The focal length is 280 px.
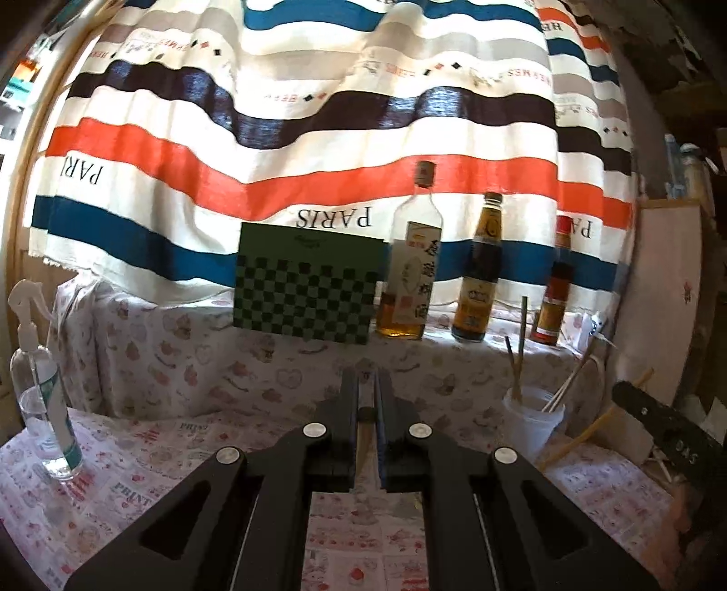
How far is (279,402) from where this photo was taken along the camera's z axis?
0.37 m

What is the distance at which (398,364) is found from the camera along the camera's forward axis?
382mm

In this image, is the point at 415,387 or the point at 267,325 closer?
the point at 267,325

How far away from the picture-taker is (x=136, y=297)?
0.33 m

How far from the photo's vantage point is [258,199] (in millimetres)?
384

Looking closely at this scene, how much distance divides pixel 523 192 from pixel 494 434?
0.41 m

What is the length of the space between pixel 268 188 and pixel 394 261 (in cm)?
21.8

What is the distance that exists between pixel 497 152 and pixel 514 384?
374 mm

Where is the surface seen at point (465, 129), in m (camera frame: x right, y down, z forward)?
(0.168, -0.283, 0.368)

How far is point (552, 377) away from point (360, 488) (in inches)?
15.51

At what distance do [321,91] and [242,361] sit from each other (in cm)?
45.0

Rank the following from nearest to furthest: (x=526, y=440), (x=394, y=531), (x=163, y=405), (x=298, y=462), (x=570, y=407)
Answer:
(x=298, y=462) → (x=394, y=531) → (x=526, y=440) → (x=163, y=405) → (x=570, y=407)

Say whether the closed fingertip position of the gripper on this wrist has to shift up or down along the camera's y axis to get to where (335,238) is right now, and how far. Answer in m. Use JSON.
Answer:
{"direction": "up", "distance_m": 0.110}

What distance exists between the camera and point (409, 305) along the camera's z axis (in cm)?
38.6

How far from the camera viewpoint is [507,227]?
40.3cm

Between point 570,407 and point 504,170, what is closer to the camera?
point 504,170

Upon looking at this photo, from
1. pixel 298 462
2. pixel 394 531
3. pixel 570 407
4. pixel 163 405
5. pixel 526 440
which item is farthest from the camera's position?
pixel 570 407

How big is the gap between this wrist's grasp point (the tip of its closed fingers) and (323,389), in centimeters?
26.1

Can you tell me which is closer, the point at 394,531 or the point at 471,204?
the point at 394,531

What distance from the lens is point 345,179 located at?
1.351ft

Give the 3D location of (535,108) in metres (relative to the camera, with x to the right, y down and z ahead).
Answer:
(0.294, -0.330, 0.316)

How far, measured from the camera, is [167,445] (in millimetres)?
273

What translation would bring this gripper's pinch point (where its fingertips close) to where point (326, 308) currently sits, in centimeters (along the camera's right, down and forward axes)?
(-4.2, -2.9, 20.7)

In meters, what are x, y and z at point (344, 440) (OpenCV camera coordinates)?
(-0.005, 0.039, 0.072)

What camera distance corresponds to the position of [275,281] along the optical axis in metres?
0.32

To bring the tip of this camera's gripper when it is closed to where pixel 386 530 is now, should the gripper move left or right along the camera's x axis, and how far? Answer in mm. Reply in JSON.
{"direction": "right", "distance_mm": 25}

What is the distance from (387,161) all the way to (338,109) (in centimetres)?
11.8
